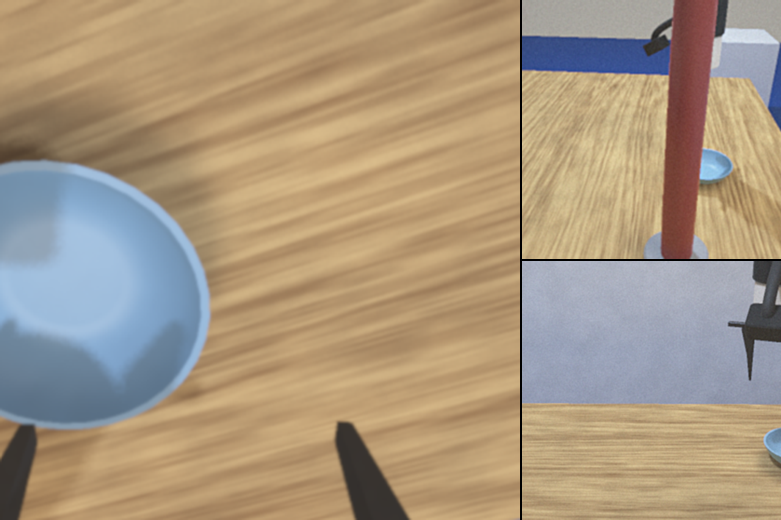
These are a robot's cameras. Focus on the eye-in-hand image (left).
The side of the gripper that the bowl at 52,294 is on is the left.
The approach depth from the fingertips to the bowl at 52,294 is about 124 mm.
